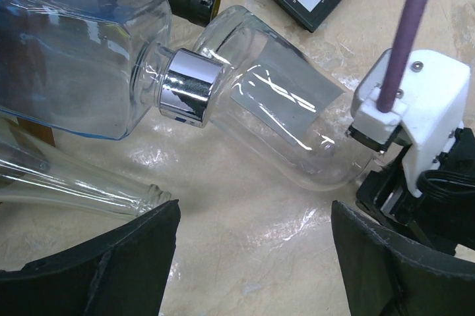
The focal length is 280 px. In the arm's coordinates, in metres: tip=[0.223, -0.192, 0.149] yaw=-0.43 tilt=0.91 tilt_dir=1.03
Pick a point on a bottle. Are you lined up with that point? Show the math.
Bottle: at (37, 176)
Where the gripper would land if lowered straight down: (240, 193)
Gap right in the picture ≈ -0.137 m
Gap up in the picture ≈ 0.015 m
Picture right, in the arm's axes = (cos(yaw), sin(yaw)) = (cos(-0.43), sin(-0.43)) = (0.909, -0.417)
Picture up, in the arm's axes = (-sin(yaw), cos(yaw)) = (0.417, 0.909)
Move = gap right × picture right + gap up × picture up = -0.137 × (0.909, -0.417) + 0.015 × (0.417, 0.909) = (-0.118, 0.071) m
Target = tip + move = (0.223, -0.192) + (-0.118, 0.071) = (0.105, -0.121) m
Distance to move = √((-0.118)² + 0.071²) = 0.138 m
Lined up (within 0.02 m)? 0.138 ≥ 0.02, so no
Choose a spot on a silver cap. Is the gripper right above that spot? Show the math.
Silver cap: at (192, 72)
Where the gripper would land if lowered straight down: (240, 193)
Gap right in the picture ≈ -0.031 m
Gap up in the picture ≈ 0.062 m
Picture right, in the arm's axes = (cos(yaw), sin(yaw)) = (cos(-0.43), sin(-0.43)) = (0.909, -0.417)
Picture up, in the arm's axes = (-sin(yaw), cos(yaw)) = (0.417, 0.909)
Move = gap right × picture right + gap up × picture up = -0.031 × (0.909, -0.417) + 0.062 × (0.417, 0.909) = (-0.002, 0.069) m
Target = tip + move = (0.223, -0.192) + (-0.002, 0.069) = (0.221, -0.123) m
Distance to move = √((-0.002)² + 0.069²) = 0.069 m
Lined up (within 0.02 m)? 0.069 ≥ 0.02, so no
